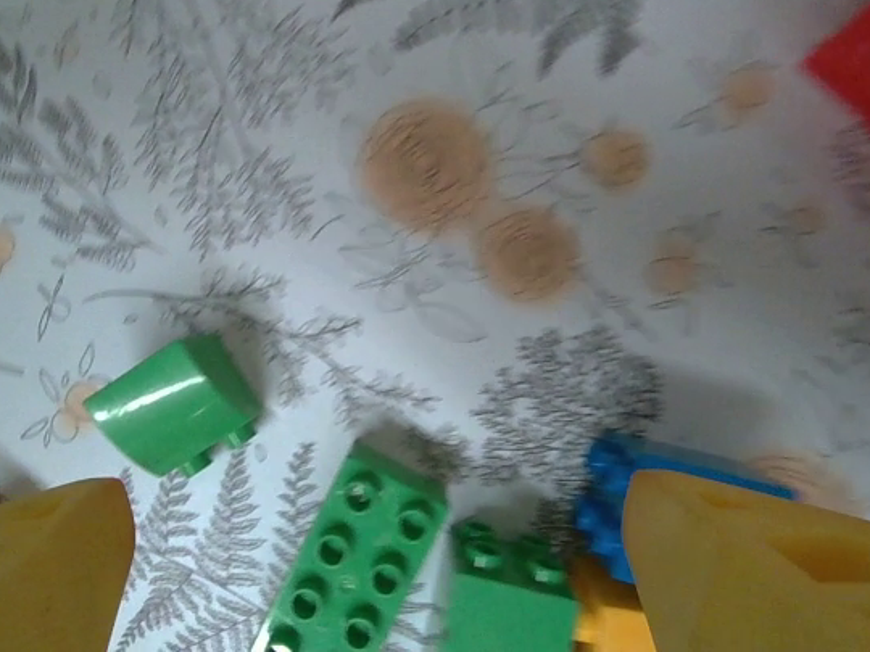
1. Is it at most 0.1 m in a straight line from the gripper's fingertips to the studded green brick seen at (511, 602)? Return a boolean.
True
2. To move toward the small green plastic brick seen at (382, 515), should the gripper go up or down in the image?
Down.
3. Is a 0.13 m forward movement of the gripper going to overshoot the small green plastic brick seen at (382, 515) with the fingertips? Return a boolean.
True
